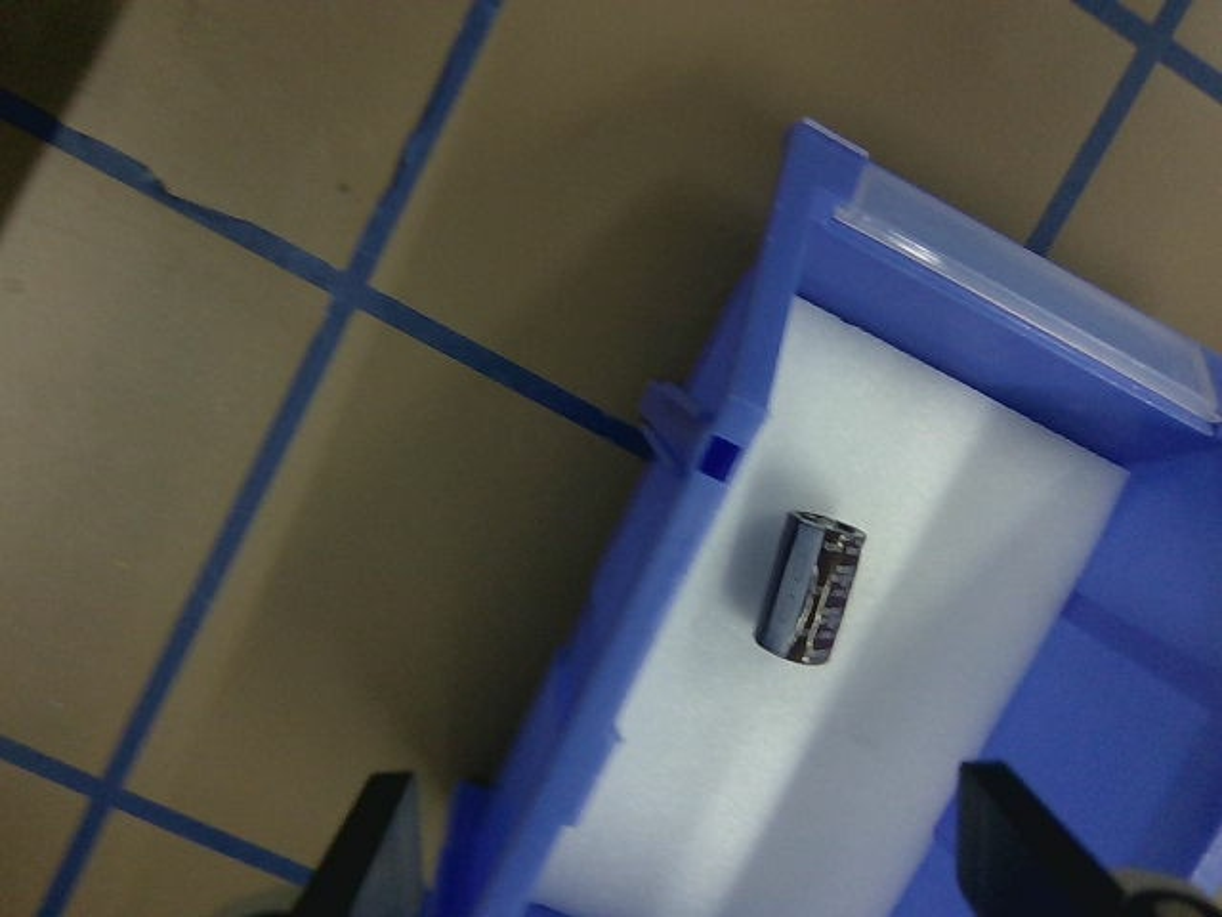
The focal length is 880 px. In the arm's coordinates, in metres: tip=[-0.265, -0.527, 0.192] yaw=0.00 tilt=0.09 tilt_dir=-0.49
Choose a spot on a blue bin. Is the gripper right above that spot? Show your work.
Blue bin: pixel (631, 633)
Going straight down, the gripper lands at: (634, 627)
Offset right in the picture ≈ -0.001 m
Offset up in the picture ≈ -0.002 m
Picture right, in the arm's axes = (cos(yaw), sin(yaw)) = (cos(0.00), sin(0.00)) = (1.000, 0.000)
Picture up, in the arm's axes = (-sin(yaw), cos(yaw)) = (0.000, 1.000)
Move = offset right · picture right + offset up · picture up = -0.001 · (1.000, 0.000) + (-0.002) · (0.000, 1.000) = (-0.001, -0.002) m
Target = tip + move = (-0.265, -0.527) + (-0.001, -0.002) = (-0.266, -0.529) m
Distance to move = √((-0.001)² + (-0.002)²) = 0.002 m
Lined up (within 0.02 m)? 0.002 < 0.02, so yes
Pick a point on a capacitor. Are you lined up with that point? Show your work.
Capacitor: pixel (812, 587)
Going straight down, the gripper lands at: (634, 627)
Offset right in the picture ≈ 0.079 m
Offset up in the picture ≈ -0.018 m (measured parallel to the ground, though from here the point appears above the landing spot)
Picture right, in the arm's axes = (cos(yaw), sin(yaw)) = (cos(0.00), sin(0.00)) = (1.000, 0.000)
Picture up, in the arm's axes = (-sin(yaw), cos(yaw)) = (0.000, 1.000)
Move = offset right · picture right + offset up · picture up = 0.079 · (1.000, 0.000) + (-0.018) · (0.000, 1.000) = (0.079, -0.018) m
Target = tip + move = (-0.265, -0.527) + (0.079, -0.018) = (-0.186, -0.545) m
Distance to move = √(0.079² + (-0.018)²) = 0.081 m
Lined up (within 0.02 m)? 0.081 ≥ 0.02, so no
